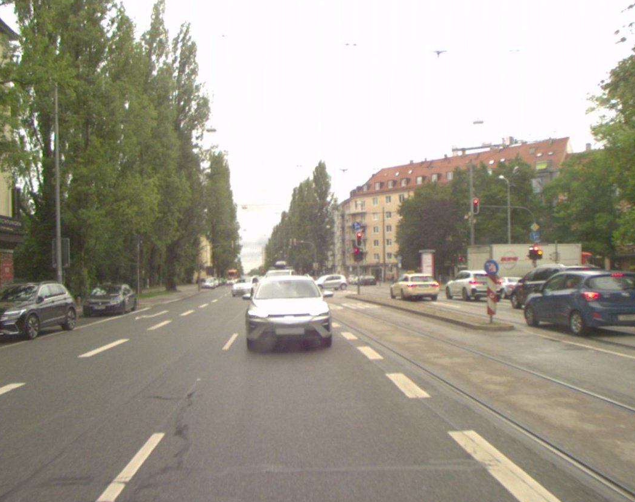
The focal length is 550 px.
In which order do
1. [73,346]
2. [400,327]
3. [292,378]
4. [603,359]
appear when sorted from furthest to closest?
[400,327]
[73,346]
[603,359]
[292,378]

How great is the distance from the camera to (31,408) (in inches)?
279

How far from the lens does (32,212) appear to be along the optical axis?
141 feet

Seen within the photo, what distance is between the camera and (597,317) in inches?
466

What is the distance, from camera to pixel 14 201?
117ft

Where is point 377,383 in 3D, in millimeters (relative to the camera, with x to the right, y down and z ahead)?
(861, 1958, 8030)

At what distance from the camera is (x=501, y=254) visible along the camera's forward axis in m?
41.5

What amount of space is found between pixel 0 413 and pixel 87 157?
26.6 metres

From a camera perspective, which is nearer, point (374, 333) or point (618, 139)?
point (374, 333)

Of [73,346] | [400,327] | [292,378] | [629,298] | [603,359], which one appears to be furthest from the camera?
[400,327]

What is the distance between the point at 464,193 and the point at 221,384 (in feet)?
218

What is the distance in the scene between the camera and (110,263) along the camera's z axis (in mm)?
53156

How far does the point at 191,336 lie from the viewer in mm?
15190

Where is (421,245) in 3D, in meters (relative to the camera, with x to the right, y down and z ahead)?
(13.29, -0.57, 72.77)

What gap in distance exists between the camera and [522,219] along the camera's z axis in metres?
69.7

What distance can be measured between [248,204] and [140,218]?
29.7 m

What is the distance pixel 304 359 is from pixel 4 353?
7560 mm

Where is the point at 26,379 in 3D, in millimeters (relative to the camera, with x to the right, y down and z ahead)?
(-5142, 2263, 9255)

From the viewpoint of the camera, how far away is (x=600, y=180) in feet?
220

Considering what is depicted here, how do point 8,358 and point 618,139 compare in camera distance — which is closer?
point 8,358

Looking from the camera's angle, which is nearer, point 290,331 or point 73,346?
point 290,331

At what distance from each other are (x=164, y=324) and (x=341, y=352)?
10.2 m

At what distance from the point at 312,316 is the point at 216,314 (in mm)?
12799
